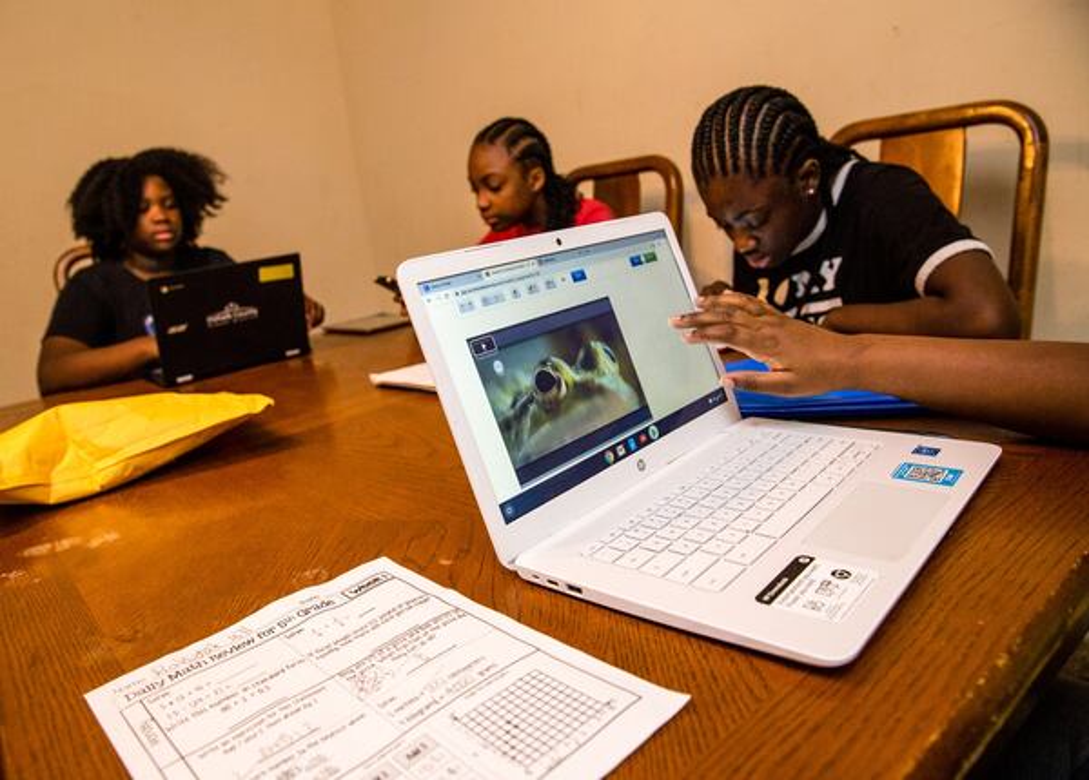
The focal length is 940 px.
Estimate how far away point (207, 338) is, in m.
1.325
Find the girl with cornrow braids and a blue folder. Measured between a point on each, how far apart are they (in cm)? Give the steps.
Girl with cornrow braids: pixel (837, 229), depth ≈ 127.4 cm
Blue folder: pixel (817, 401), depth ≈ 81.8 cm
Difference across the image ≈ 27.9 cm
Depth difference = 127.4 − 81.8 = 45.6 cm
Straight-line distance = √(difference across the image² + depth difference²) = √(27.9² + 45.6²) = 53.5 cm
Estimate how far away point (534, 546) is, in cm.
63.8
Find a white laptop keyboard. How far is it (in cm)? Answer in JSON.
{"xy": [732, 510], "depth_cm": 65.0}
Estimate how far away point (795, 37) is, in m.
1.591
